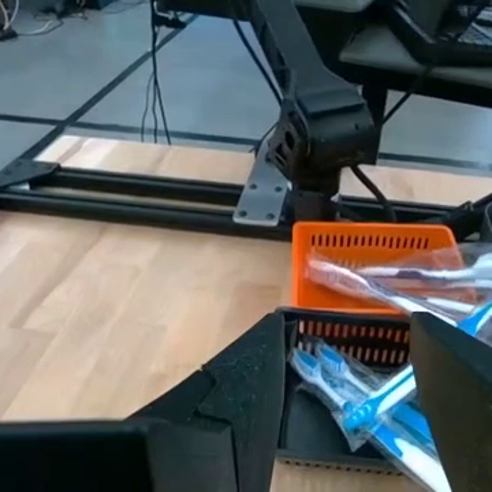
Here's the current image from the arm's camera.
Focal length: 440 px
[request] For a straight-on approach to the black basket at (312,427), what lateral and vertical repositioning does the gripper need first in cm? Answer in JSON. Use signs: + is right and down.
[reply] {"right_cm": -0.5, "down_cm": 17.8}
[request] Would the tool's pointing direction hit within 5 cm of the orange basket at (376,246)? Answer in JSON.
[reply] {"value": false}
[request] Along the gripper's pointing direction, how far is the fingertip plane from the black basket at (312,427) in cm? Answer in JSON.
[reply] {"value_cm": 16.5}
